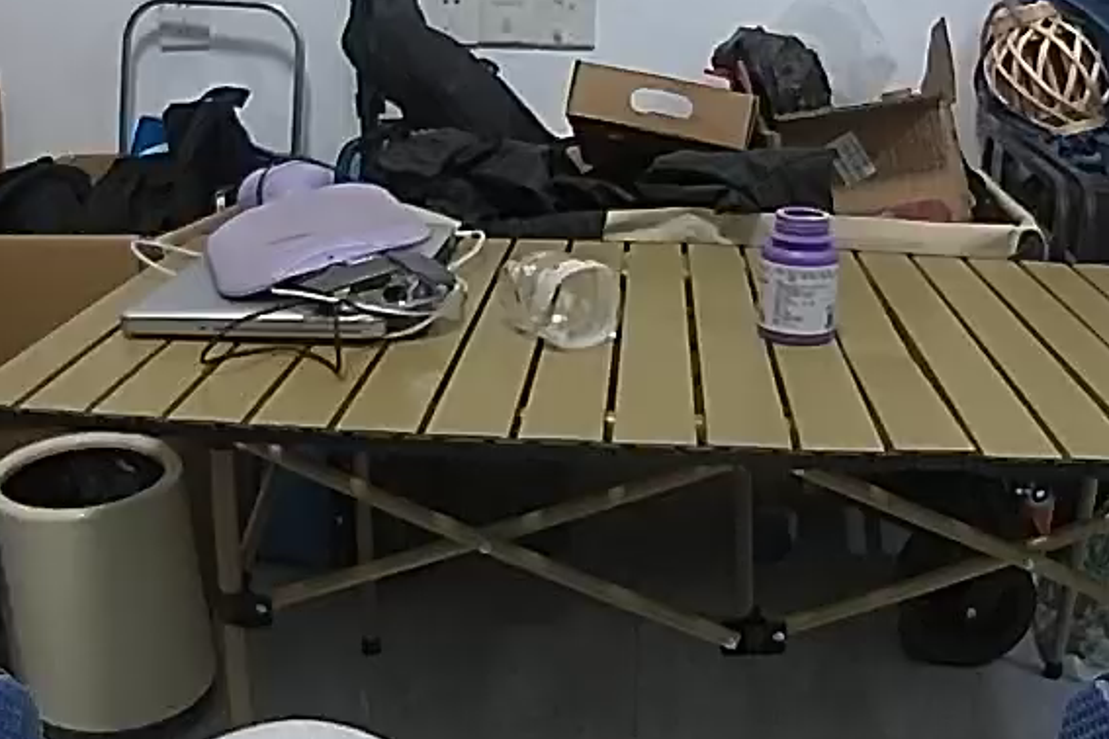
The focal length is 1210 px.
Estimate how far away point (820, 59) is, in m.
1.557
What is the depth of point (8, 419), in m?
0.768
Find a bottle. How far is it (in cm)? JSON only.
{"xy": [798, 257], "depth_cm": 88.8}
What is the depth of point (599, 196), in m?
1.356
